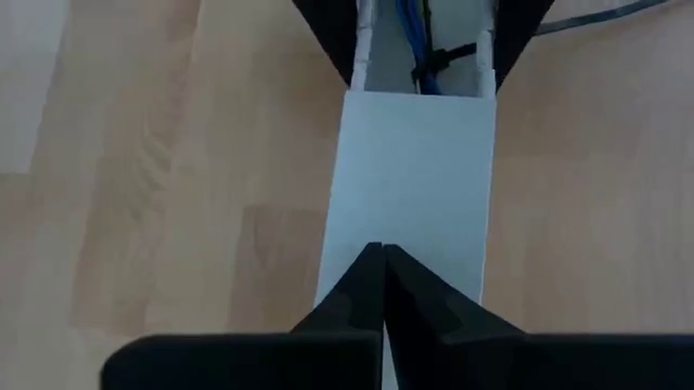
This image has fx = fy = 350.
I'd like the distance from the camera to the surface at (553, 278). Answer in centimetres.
14.1cm.
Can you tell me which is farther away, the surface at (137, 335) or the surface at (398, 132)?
The surface at (137, 335).
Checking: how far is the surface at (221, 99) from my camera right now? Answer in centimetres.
17.1cm.
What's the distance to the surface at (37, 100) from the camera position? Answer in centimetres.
18.7cm.
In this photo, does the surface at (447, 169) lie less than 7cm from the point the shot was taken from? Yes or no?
No.
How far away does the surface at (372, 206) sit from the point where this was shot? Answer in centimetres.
11.9cm.
